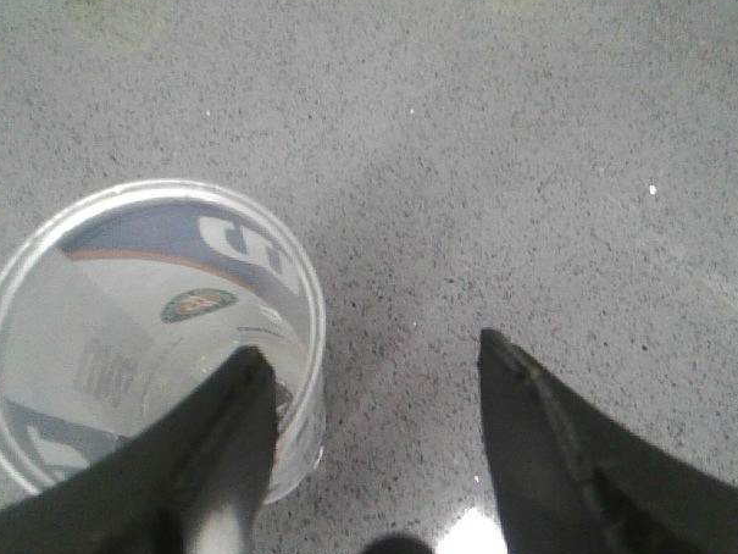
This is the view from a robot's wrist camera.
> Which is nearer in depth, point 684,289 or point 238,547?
point 238,547
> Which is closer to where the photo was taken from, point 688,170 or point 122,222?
point 122,222
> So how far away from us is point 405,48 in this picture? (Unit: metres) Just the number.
0.420
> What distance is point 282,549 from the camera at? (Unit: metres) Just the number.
0.313
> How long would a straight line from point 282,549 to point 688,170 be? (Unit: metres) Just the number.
0.338
